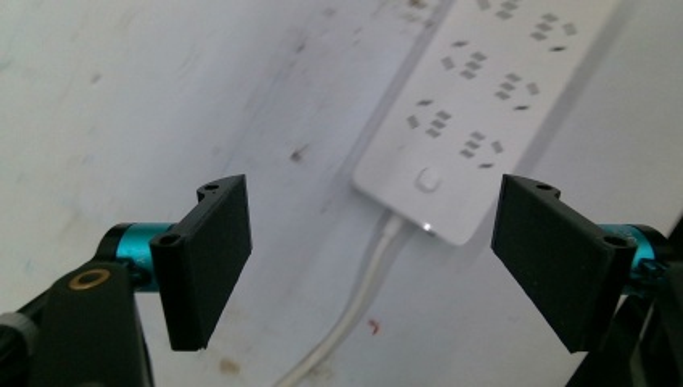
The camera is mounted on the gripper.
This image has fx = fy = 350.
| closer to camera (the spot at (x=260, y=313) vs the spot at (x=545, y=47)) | spot at (x=545, y=47) |
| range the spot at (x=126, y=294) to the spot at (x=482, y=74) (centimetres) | 21.9 |
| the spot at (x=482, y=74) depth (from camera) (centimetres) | 21.6 |
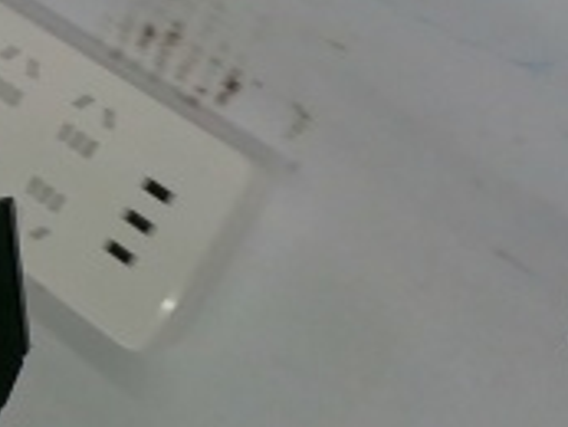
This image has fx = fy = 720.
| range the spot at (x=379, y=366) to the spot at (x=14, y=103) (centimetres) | 17.9 |
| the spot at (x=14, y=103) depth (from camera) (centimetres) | 28.4 |
